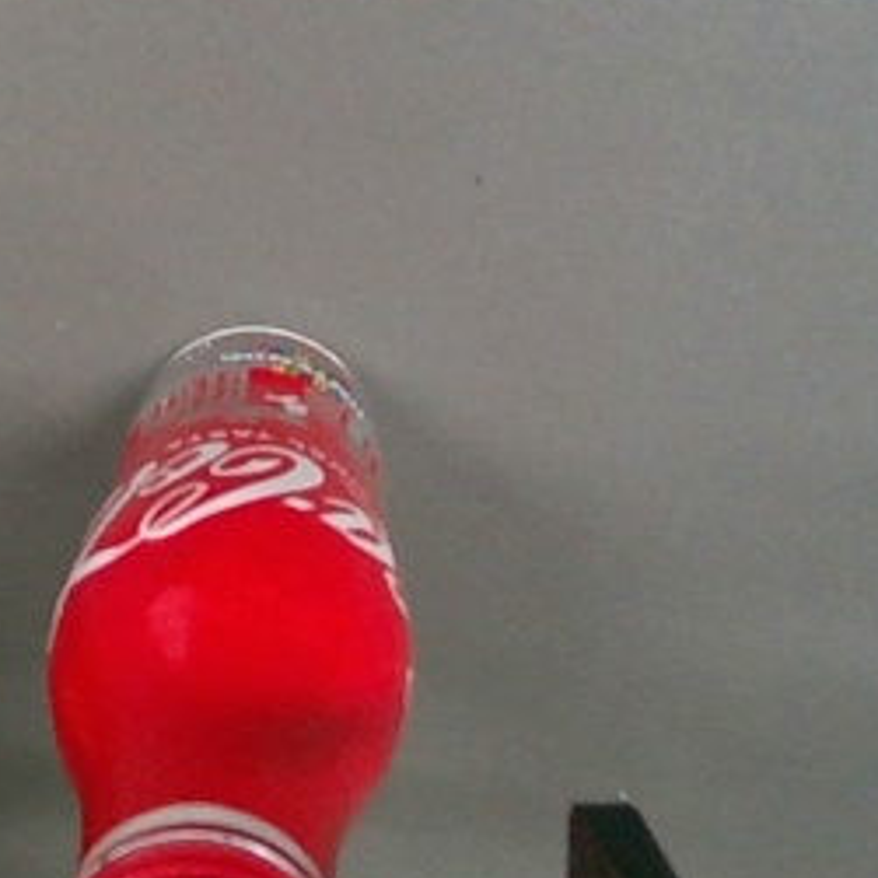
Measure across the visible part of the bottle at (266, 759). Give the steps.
True span ≈ 4.3 cm
Endpoints: (59, 756), (391, 762)
Apparent span = √((391 - 59)² + (762 - 756)²) = 332 px
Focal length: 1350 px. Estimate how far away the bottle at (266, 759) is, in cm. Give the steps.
Distance from the camera = focal length × true span / apparent span = 1350 × 4.3 / 332 = 17.5 cm
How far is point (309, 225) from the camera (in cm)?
28.3
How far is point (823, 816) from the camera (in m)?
0.316
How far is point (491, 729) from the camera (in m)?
0.312
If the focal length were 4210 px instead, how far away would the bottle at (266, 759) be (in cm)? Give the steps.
Distance from the camera = focal length × true span / apparent span = 4210 × 4.3 / 332 = 54.5 cm
